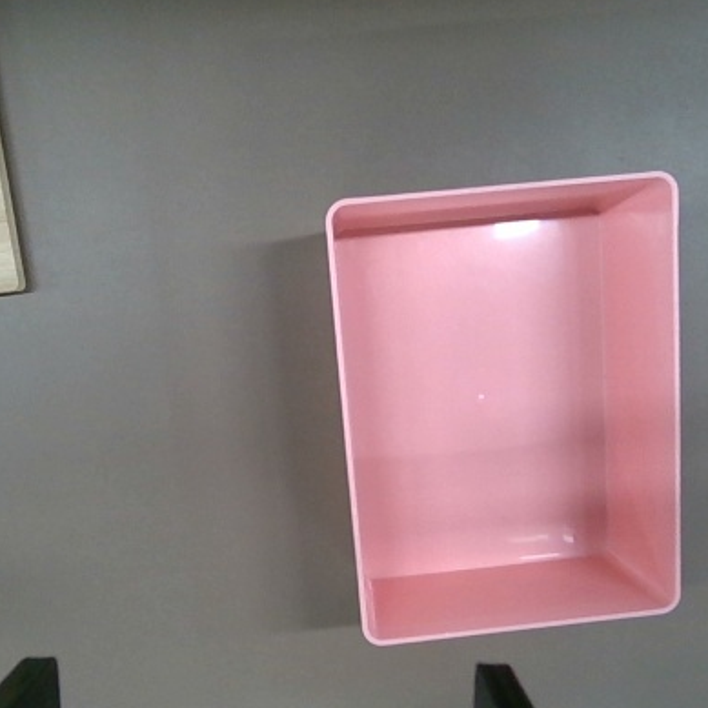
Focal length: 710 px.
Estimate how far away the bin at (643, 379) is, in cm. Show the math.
Actual size ≈ 25.4 cm
Edge pixels: (344, 424), (678, 395)
Size in the image = sqrt((678 - 344)^2 + (424 - 395)^2) = 335 px
Distance from the camera = focal length * actual size / size in the image = 710 * 25.4 / 335 = 53.8 cm
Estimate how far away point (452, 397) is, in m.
0.592
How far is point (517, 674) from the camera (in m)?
0.638
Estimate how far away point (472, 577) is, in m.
0.605
